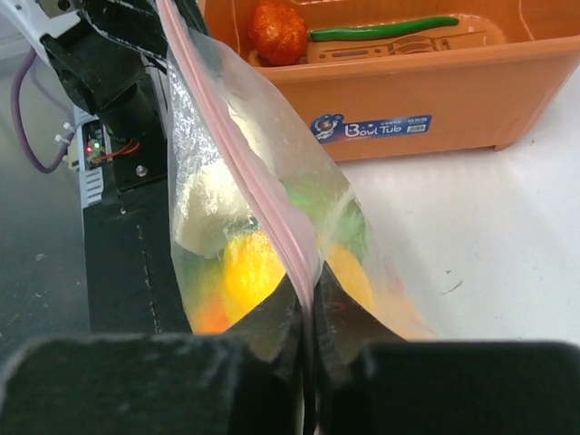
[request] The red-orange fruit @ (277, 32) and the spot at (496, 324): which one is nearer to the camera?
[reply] the spot at (496, 324)
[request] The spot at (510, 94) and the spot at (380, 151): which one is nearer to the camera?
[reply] the spot at (510, 94)
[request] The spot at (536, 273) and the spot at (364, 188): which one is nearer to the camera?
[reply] the spot at (536, 273)
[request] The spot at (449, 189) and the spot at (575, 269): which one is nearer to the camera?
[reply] the spot at (575, 269)
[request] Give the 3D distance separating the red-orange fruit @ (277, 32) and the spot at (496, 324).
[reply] approx. 419 mm
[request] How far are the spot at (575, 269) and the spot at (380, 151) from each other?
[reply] approx. 233 mm
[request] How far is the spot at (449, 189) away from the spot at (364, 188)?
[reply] approx. 96 mm
